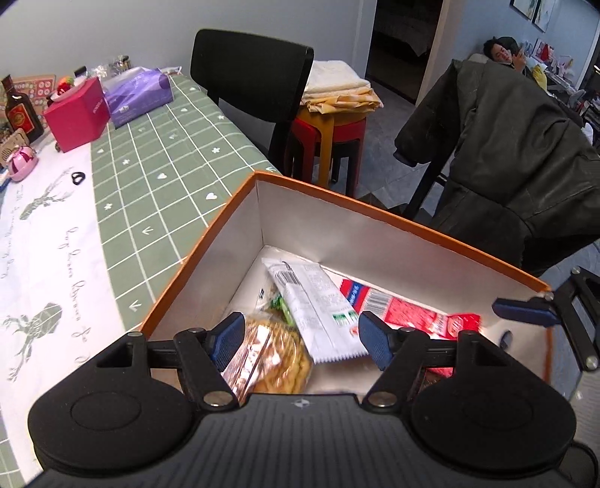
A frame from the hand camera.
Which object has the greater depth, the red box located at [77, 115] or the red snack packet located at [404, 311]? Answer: The red box.
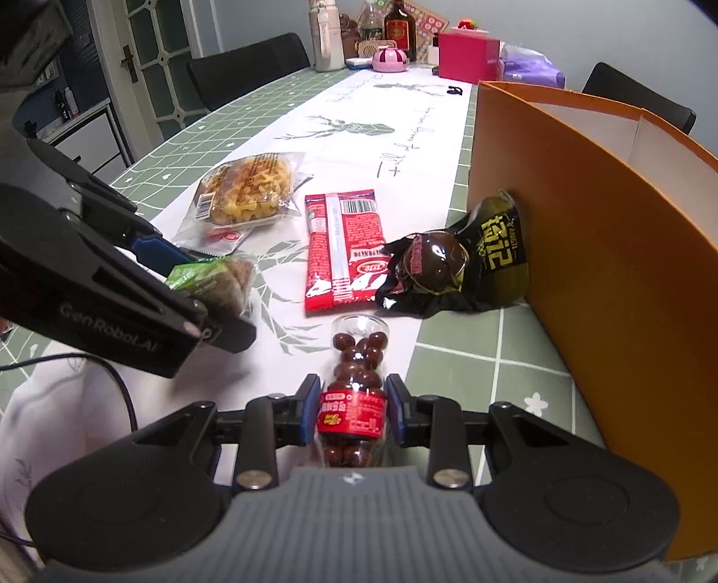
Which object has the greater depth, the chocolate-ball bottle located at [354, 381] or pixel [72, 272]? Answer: The chocolate-ball bottle located at [354, 381].
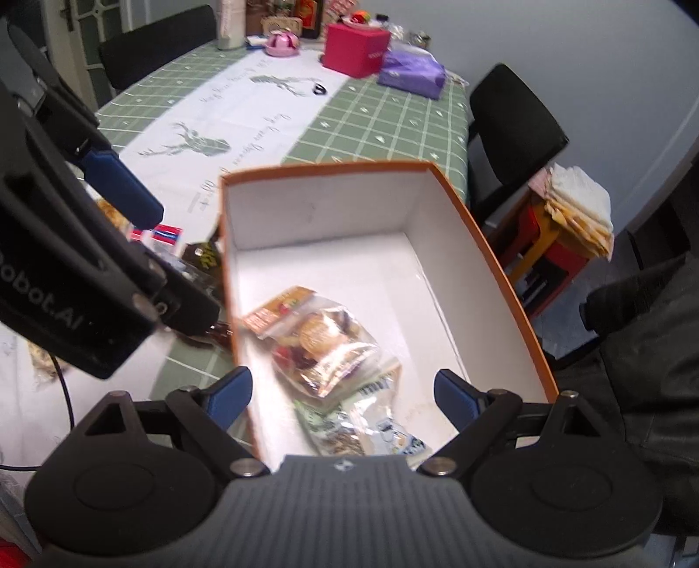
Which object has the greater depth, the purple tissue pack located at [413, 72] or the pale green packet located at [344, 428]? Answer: The purple tissue pack.
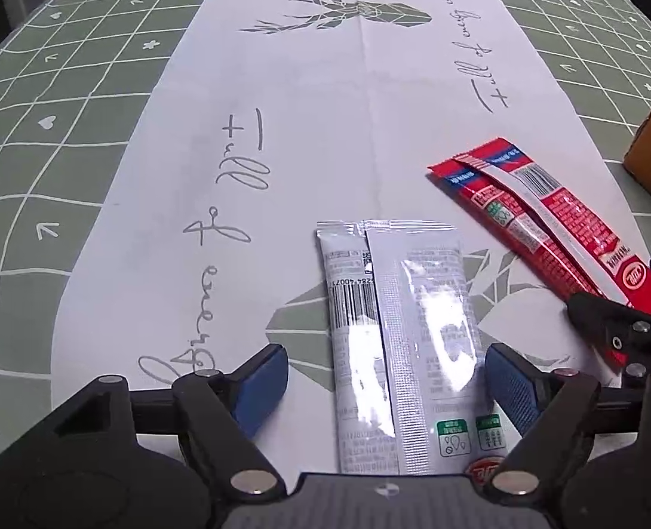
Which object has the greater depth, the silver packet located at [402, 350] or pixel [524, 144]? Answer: Pixel [524, 144].
